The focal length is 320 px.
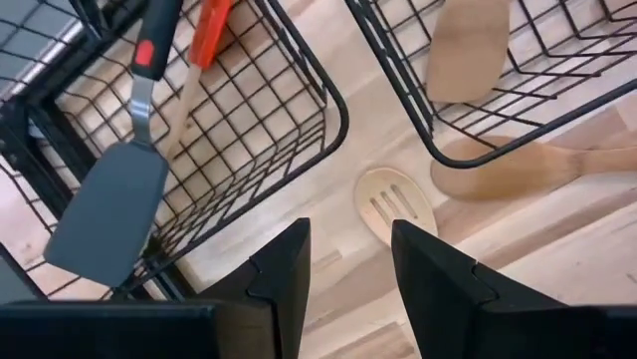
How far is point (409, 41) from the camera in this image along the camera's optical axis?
29.2 cm

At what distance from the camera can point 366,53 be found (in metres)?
0.300

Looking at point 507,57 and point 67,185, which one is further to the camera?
point 67,185

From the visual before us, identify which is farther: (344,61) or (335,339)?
(335,339)

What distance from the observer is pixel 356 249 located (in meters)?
0.337

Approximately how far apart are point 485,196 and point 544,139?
73mm

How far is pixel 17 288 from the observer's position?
406 millimetres

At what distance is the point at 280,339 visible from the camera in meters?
0.067

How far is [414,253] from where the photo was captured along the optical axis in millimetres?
83

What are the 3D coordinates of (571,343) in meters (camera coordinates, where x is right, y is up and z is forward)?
(0.031, -0.020, 0.039)

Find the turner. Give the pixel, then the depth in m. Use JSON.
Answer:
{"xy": [112, 195], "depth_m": 0.285}

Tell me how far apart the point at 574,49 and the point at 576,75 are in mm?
40

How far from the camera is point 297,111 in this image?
12.56 inches

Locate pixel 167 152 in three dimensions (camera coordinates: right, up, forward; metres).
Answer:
(-0.160, 0.032, 0.337)

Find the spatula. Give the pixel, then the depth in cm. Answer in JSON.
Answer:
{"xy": [211, 31], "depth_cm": 27.8}

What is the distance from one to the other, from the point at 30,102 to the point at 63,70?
0.052 meters

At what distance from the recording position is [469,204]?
31.2 centimetres

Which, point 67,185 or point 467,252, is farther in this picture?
point 67,185

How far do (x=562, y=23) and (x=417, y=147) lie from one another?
15.7 cm
